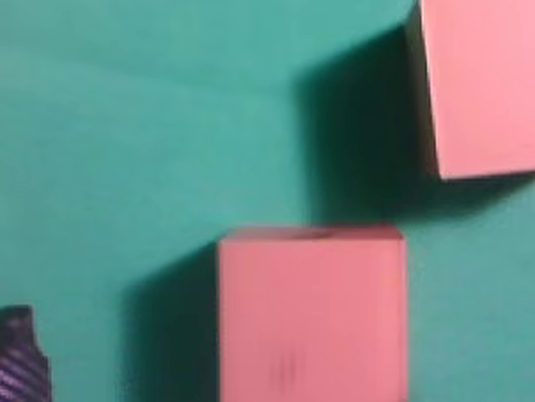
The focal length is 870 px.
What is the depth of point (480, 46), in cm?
13.5
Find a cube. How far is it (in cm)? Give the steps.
Position in the image: (309, 298)
Endpoints: (220, 330), (406, 330)
Size in the image = 406 - 220 = 186 px
Real size: about 2.9 cm
Depth = focal length * real size / size in the image = 870 * 2.9 / 186 = 13.6 cm
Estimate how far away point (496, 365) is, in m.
0.165
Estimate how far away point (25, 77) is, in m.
0.169
